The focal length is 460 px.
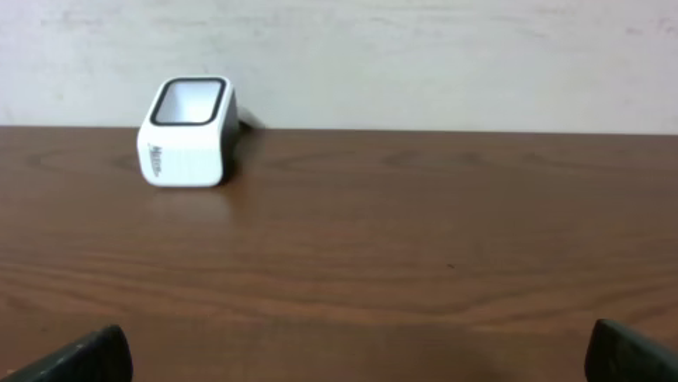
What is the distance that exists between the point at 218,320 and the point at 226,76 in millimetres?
358

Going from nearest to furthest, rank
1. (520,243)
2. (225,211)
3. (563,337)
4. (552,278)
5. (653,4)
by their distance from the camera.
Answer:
(563,337) < (552,278) < (520,243) < (225,211) < (653,4)

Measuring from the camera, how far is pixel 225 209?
455 millimetres

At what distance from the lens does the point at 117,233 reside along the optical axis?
0.43m

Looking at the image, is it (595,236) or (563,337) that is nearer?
(563,337)

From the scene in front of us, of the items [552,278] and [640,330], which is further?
[552,278]

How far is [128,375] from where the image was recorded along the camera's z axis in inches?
3.68

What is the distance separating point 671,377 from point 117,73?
2.156 ft

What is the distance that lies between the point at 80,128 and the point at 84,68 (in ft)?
0.30

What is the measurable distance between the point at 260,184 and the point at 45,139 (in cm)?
33.9

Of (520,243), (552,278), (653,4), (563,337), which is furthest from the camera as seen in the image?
(653,4)

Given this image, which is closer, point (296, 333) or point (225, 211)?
point (296, 333)

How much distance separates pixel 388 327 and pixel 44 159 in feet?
1.61

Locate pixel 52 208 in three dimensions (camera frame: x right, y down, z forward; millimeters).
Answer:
(-291, 18, 467)

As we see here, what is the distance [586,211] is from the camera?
0.43 meters

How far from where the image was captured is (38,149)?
59.4cm

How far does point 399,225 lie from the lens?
419mm

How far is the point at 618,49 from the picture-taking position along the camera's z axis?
522 mm

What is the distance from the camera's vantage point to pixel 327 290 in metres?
0.35

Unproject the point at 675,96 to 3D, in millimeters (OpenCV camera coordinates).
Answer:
(411, -116, 542)

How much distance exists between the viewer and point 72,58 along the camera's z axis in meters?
0.60

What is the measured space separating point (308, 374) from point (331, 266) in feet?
0.34

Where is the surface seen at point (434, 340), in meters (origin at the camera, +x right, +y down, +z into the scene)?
(0.064, 0.101, 0.302)
